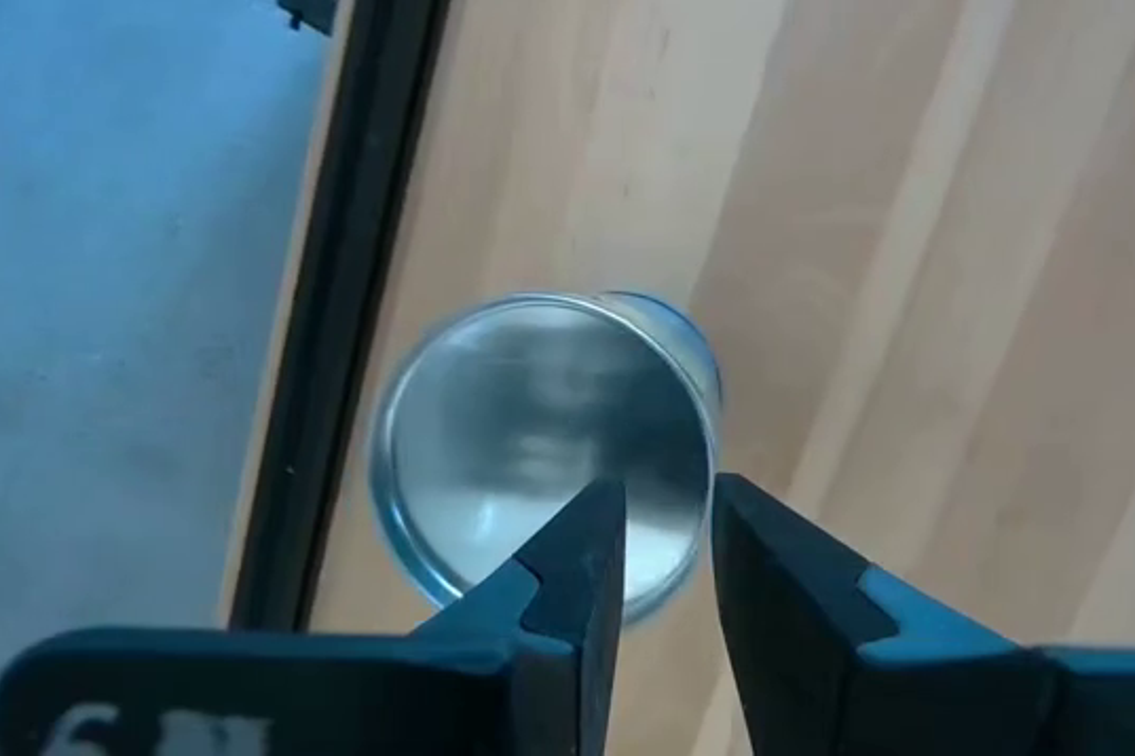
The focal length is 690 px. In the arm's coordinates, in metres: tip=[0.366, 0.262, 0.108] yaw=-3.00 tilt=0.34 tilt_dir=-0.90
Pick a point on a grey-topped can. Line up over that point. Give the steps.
Grey-topped can: at (546, 486)
Going straight down, the gripper lands at: (674, 479)
Gap right in the image ≈ -0.027 m
Gap up in the image ≈ -0.003 m
Image right, in the arm's axes = (cos(yaw), sin(yaw)) = (cos(-3.00), sin(-3.00)) = (-0.990, -0.141)
Image up, in the arm's axes = (-sin(yaw), cos(yaw)) = (0.141, -0.990)
Move = gap right · image right + gap up · image up = -0.027 · (-0.990, -0.141) + (-0.003) · (0.141, -0.990) = (0.026, 0.007) m
Goal = tip + move = (0.366, 0.262) + (0.026, 0.007) = (0.392, 0.269) m
Length of the move = √(0.026² + 0.007²) = 0.027 m
Lined up already (within 0.02 m)? 0.027 ≥ 0.02, so no
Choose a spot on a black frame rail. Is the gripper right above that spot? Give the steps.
Black frame rail: at (354, 313)
Going straight down, the gripper lands at: (674, 479)
Gap right in the image ≈ -0.111 m
Gap up in the image ≈ 0.036 m
Image right, in the arm's axes = (cos(yaw), sin(yaw)) = (cos(-3.00), sin(-3.00)) = (-0.990, -0.141)
Image up, in the arm's axes = (-sin(yaw), cos(yaw)) = (0.141, -0.990)
Move = gap right · image right + gap up · image up = -0.111 · (-0.990, -0.141) + 0.036 · (0.141, -0.990) = (0.115, -0.020) m
Goal = tip + move = (0.366, 0.262) + (0.115, -0.020) = (0.481, 0.242) m
Length of the move = √(0.115² + (-0.020)²) = 0.117 m
Lined up (within 0.02 m)? 0.117 ≥ 0.02, so no
